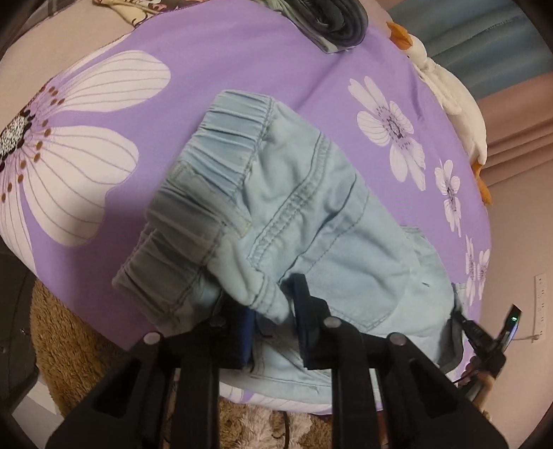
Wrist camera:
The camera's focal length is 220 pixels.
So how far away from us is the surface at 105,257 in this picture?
8.9 cm

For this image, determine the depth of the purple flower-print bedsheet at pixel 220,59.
15.2 cm

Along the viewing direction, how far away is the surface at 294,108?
18.5 cm

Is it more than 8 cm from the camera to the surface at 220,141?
yep

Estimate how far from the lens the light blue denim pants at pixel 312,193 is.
12.3 cm

